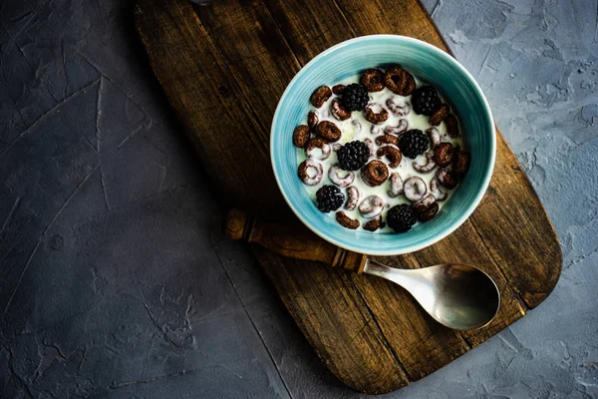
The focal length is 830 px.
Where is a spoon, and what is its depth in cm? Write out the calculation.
Position in the image: (426, 283)
Edge pixels: (226, 219), (497, 309)
Size in the image = sqrt((497 - 226)**2 + (309 - 219)**2) = 286 px
Actual size ~ 20.0 cm
Distance from the camera = focal length * actual size / size in the image = 830 * 20.0 / 286 = 58.0 cm
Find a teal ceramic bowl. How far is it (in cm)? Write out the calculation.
Position in the image: (424, 71)
Edge pixels: (272, 129), (495, 143)
Size in the image = sqrt((495 - 272)**2 + (143 - 129)**2) = 223 px
Actual size ~ 14.4 cm
Distance from the camera = focal length * actual size / size in the image = 830 * 14.4 / 223 = 53.6 cm
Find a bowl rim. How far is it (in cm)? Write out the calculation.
Position in the image: (486, 174)
Edge pixels: (349, 40), (437, 241)
Size in the image = sqrt((437 - 349)**2 + (241 - 40)**2) = 219 px
Actual size ~ 13.8 cm
Distance from the camera = focal length * actual size / size in the image = 830 * 13.8 / 219 = 52.3 cm
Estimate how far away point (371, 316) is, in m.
0.594
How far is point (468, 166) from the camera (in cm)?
55.1
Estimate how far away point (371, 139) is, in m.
0.553
